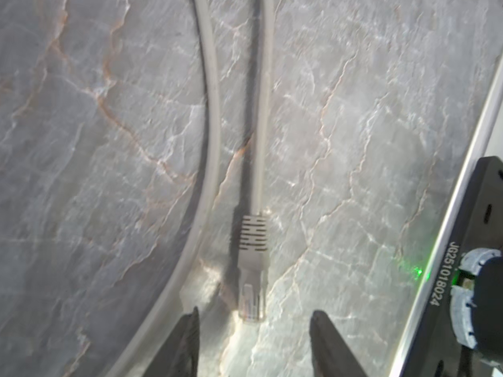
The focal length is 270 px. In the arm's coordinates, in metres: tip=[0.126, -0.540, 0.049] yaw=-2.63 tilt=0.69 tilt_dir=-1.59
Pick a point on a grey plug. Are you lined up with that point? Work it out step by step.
Grey plug: at (252, 268)
Going straight down, the gripper lands at: (219, 304)
Offset right in the image ≈ 0.013 m
Offset up in the image ≈ 0.015 m
Image right, in the arm's axes = (cos(yaw), sin(yaw)) = (cos(-2.63), sin(-2.63)) = (-0.872, -0.490)
Image up, in the arm's axes = (-sin(yaw), cos(yaw)) = (0.490, -0.872)
Move = offset right × image right + offset up × image up = 0.013 × (-0.872, -0.490) + 0.015 × (0.490, -0.872) = (-0.004, -0.019) m
New position = tip + move = (0.126, -0.540) + (-0.004, -0.019) = (0.122, -0.559) m
Length of the move = √((-0.004)² + (-0.019)²) = 0.019 m
Lined up (within 0.02 m)? 0.019 < 0.02, so yes
